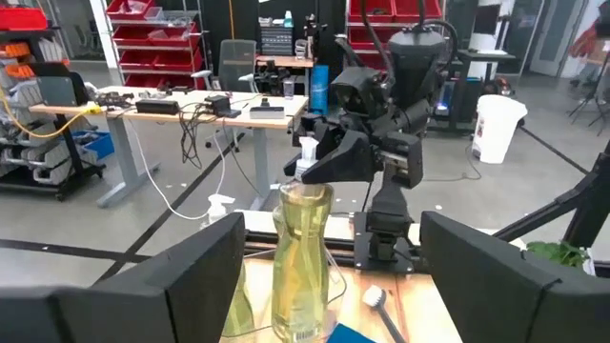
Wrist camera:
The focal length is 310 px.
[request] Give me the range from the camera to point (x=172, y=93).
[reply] Roughly 225 centimeters from the viewpoint.
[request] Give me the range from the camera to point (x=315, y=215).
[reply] Roughly 36 centimeters from the viewpoint.
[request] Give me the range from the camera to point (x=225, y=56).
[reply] Roughly 341 centimeters from the viewpoint.
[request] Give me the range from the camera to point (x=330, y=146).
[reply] Roughly 38 centimeters from the viewpoint.
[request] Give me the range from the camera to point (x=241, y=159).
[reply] Roughly 316 centimeters from the viewpoint.
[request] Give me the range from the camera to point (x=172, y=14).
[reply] Roughly 428 centimeters from the viewpoint.
